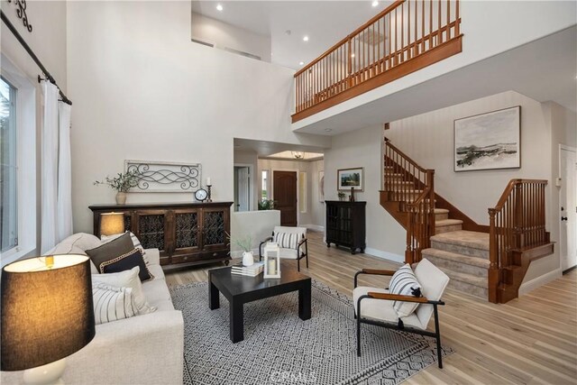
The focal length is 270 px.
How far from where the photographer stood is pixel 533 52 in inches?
99.0

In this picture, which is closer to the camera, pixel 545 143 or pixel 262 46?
pixel 545 143

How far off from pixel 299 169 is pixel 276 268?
274 inches

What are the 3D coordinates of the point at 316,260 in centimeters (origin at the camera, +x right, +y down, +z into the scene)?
(56, 132, 520)

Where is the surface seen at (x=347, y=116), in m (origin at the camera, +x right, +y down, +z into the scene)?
(1.05, -1.35, 4.74)

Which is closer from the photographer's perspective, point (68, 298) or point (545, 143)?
point (68, 298)

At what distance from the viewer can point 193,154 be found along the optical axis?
15.9ft

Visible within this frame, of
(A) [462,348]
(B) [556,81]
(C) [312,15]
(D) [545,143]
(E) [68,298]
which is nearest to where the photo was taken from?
(E) [68,298]

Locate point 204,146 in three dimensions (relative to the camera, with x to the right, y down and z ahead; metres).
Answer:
(-1.57, -0.86, 4.95)

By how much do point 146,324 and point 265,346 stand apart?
119 cm

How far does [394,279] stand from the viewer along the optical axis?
7.96 ft

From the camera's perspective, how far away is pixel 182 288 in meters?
3.64

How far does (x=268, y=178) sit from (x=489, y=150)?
605 cm

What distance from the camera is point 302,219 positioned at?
963 centimetres

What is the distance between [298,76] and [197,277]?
4.54m

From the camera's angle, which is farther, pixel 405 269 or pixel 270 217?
pixel 270 217

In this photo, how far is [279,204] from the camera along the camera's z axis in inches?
361

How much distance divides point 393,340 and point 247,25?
6.82 meters

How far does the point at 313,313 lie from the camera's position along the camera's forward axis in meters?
2.96

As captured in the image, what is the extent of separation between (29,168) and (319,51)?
6.93m

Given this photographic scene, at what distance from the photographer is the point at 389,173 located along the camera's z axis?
5.66 meters

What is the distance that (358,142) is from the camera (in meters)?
5.92

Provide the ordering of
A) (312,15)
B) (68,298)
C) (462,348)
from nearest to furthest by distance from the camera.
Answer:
(68,298) → (462,348) → (312,15)
